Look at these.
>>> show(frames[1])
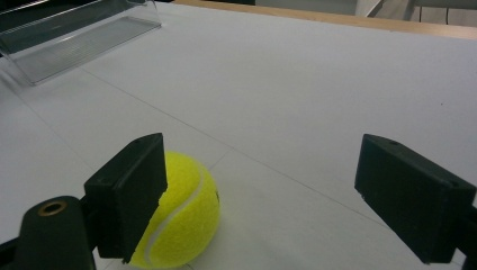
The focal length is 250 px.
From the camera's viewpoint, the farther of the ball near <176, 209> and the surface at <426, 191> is the ball near <176, 209>.
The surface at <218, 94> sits 28.7 cm from the camera.
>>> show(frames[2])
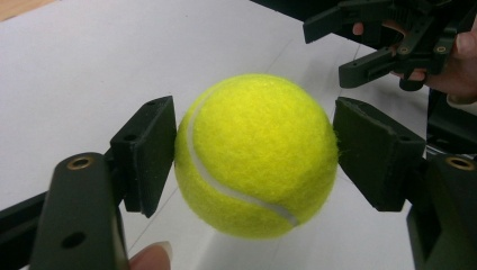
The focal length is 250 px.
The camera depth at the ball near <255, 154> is 6.7 cm.
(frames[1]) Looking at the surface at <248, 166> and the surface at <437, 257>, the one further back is the surface at <248, 166>.
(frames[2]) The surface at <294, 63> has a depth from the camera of 33.3 cm.
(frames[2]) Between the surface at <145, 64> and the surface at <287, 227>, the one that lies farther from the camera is the surface at <145, 64>.
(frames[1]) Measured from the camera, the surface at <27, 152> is 25.2 cm away.
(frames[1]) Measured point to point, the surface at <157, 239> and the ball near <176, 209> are 1.6 cm apart.
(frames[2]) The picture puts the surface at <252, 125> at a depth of 6.8 cm.
